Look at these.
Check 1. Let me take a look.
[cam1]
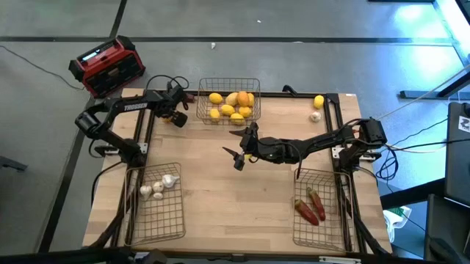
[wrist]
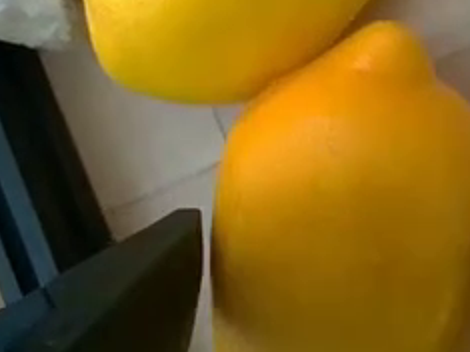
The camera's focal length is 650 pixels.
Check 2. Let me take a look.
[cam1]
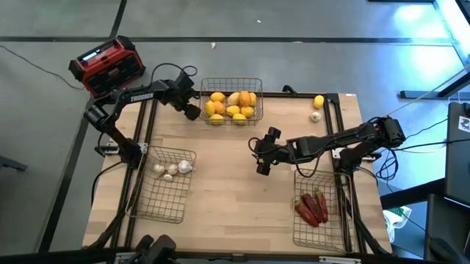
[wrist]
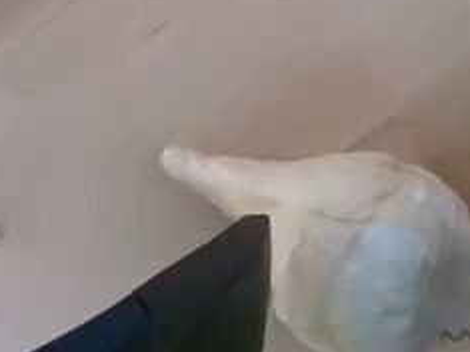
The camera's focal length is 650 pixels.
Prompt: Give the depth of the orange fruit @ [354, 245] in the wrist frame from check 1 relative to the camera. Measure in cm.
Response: ~9.4 centimetres

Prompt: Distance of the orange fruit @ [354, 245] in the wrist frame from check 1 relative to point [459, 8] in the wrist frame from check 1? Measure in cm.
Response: ~5.6 centimetres

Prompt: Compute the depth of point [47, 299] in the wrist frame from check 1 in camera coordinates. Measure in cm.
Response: ~7.6 centimetres

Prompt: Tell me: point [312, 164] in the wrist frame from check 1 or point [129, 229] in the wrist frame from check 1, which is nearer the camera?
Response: Point [312, 164] in the wrist frame from check 1

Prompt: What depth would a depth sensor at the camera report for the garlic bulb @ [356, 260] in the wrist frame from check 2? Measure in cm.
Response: ~10.7 centimetres

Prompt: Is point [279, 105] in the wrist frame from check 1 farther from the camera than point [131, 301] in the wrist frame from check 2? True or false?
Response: True

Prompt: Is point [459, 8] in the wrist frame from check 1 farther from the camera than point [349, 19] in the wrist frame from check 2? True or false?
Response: False

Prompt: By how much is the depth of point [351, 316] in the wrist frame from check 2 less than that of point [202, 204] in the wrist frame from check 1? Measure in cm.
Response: 4.7 centimetres

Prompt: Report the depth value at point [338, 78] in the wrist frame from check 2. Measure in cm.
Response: ~14.2 centimetres

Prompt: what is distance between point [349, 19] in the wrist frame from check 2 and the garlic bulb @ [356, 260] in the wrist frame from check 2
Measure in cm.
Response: ~5.9 centimetres

